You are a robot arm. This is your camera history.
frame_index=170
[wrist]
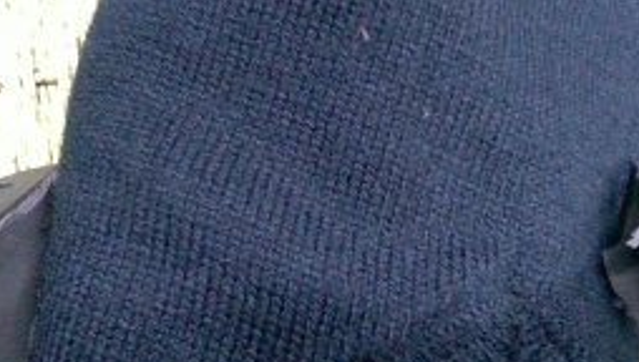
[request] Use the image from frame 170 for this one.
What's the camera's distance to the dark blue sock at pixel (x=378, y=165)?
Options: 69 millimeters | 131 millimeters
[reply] 69 millimeters
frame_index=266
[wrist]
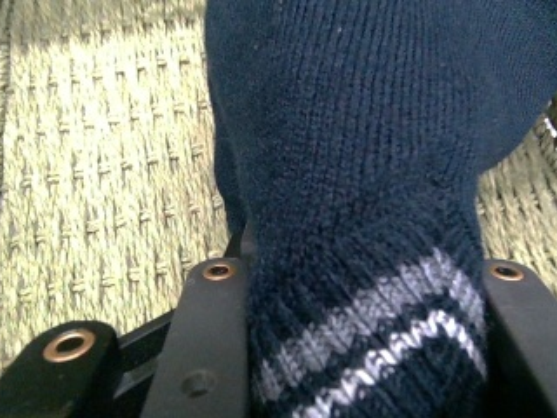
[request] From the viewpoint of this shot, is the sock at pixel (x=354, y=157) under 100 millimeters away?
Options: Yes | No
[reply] Yes
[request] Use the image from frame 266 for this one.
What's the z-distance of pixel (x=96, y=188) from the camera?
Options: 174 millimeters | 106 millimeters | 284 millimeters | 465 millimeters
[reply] 174 millimeters
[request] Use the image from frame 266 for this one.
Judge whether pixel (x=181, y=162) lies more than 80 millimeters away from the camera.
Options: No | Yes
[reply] Yes
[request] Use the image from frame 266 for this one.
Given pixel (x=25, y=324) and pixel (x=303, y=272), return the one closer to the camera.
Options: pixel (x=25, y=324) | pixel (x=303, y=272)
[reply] pixel (x=303, y=272)
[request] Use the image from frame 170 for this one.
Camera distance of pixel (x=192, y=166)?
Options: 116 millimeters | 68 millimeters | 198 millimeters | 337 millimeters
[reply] 68 millimeters
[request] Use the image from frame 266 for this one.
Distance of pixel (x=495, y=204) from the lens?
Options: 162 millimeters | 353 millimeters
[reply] 162 millimeters
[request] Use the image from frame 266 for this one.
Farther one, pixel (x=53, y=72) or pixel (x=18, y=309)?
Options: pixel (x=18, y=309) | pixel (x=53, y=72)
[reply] pixel (x=53, y=72)
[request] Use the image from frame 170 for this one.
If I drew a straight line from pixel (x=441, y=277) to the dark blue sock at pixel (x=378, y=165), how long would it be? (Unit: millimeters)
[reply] 16 millimeters
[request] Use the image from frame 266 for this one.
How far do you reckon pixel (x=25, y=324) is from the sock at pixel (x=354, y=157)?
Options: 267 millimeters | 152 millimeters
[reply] 152 millimeters
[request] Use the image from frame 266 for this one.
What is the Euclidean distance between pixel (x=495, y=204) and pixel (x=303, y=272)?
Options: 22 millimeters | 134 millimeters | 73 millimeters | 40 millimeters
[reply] 134 millimeters
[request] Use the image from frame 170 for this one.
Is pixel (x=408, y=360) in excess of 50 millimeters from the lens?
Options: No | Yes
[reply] Yes
